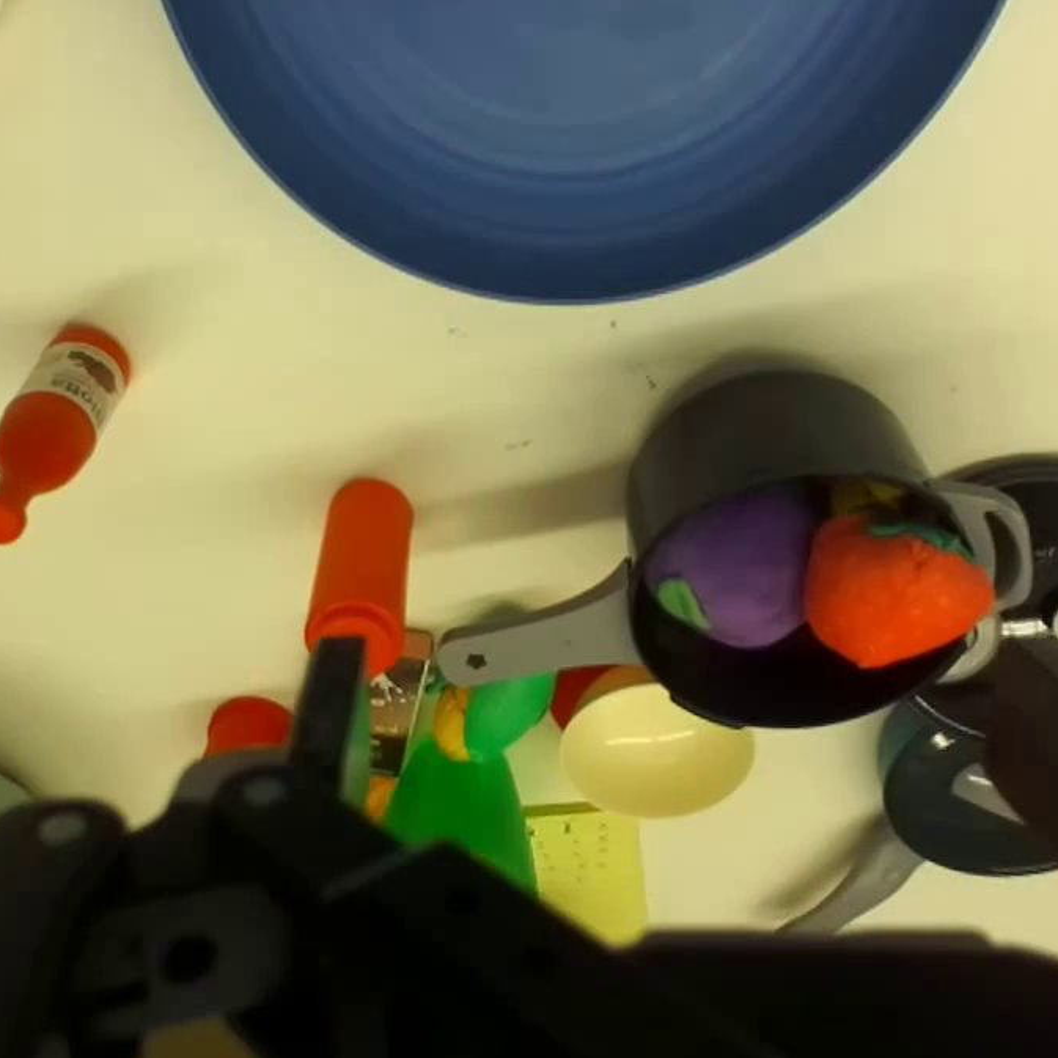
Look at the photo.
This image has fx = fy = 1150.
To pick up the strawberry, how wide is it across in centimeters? Probably around 5.3 cm.
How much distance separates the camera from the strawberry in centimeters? I'd say 35.7 cm.
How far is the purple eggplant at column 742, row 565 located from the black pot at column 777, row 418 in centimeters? About 5.0 cm, straight-line.
